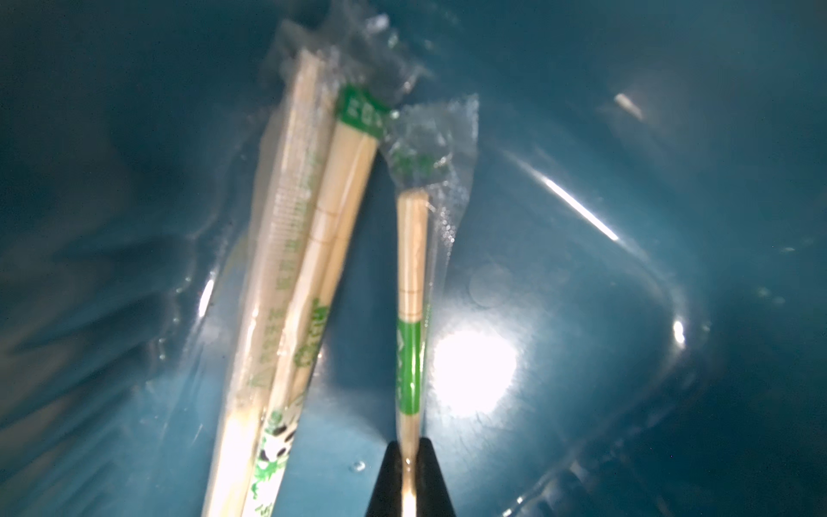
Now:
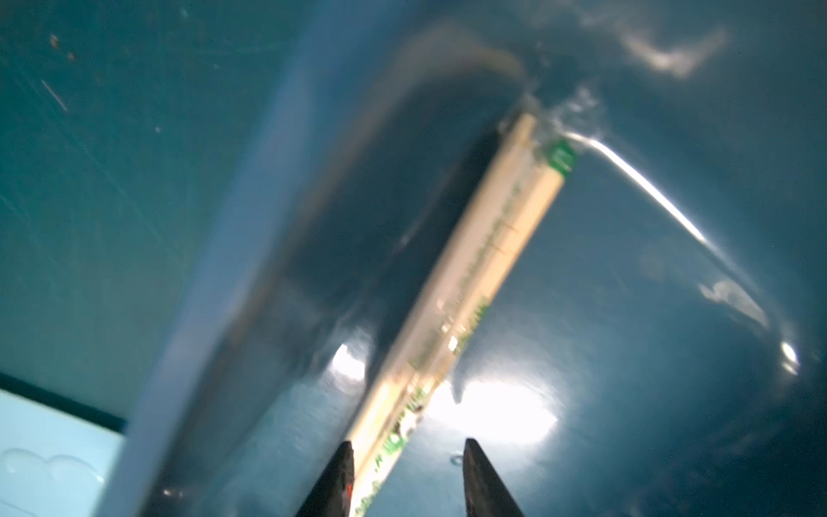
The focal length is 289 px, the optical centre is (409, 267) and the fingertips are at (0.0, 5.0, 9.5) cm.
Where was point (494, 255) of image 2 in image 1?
[310, 246]
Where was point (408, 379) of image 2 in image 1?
[262, 402]
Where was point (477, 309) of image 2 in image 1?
[311, 312]
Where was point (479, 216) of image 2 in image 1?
[275, 202]
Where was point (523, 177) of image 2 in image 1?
[318, 143]
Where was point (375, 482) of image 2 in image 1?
[261, 507]
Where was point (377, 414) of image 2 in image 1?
[234, 449]
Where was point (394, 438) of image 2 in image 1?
[262, 464]
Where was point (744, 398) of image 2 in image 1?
[647, 371]
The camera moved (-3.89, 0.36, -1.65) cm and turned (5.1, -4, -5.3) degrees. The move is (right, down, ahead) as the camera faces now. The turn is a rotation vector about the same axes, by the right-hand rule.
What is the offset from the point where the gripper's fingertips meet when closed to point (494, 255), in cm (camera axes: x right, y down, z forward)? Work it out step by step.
In image 1: (310, 246)
Lens distortion: small
Corrected for the turn = (310, 246) rotated by (-5.1, 4, 5.3) degrees = (333, 264)
Shift in x = 333 - 494 = -161 px
Pixels from centre = 333 - 409 = -76 px
Depth = (focal length × move right - pixels from centre × move ahead) / shift = (289 × (-3.89) - (-76) × (-1.65)) / (-161) = (-1124.21 - 125.4) / (-161) = -1249.61 / (-161) = 7.8 cm
Right of the camera = (x - centre x) × depth / focal length = (494 - 409) × 7.8 / 289 = 2.3 cm
Down from the camera = (y - centre y) × depth / focal length = (255 - 267) × 7.8 / 289 = -0.3 cm
Offset = (right, down, depth) - fingertips = (2.3, -0.3, 7.8) - (0.0, 5.0, 9.5) = (2.3, -5.3, -1.7) cm
Would the fingertips close on that exact spot? no
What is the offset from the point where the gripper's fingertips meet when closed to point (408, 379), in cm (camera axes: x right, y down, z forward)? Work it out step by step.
In image 1: (262, 402)
Lens distortion: small
Corrected for the turn = (262, 402) rotated by (-5.1, 4, 5.3) degrees = (268, 416)
Shift in x = 268 - 408 = -140 px
Pixels from centre = 268 - 409 = -141 px
Depth = (focal length × move right - pixels from centre × move ahead) / shift = (289 × (-3.89) - (-141) × (-1.65)) / (-140) = (-1124.21 - 232.65) / (-140) = -1356.86 / (-140) = 9.7 cm
Right of the camera ≈ 0.0 cm
Down from the camera ≈ 3.5 cm
Offset = (right, down, depth) - fingertips = (0.0, 3.5, 9.7) - (0.0, 5.0, 9.5) = (0.0, -1.5, 0.2) cm
Would the fingertips close on that exact spot? maybe
